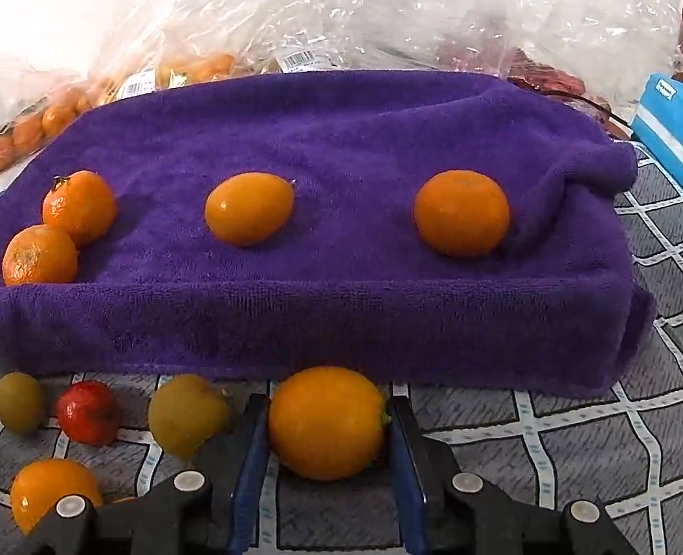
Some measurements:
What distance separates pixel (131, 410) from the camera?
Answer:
Depth: 12.7 centimetres.
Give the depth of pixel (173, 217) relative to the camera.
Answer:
Looks like 19.9 centimetres.
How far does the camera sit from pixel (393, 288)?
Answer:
It's roughly 11.5 centimetres from the lens.
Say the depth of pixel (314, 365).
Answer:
Close to 12.8 centimetres.
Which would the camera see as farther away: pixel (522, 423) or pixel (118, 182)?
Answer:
I'd go with pixel (118, 182).
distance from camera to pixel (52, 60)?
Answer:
It's about 35.0 centimetres away.
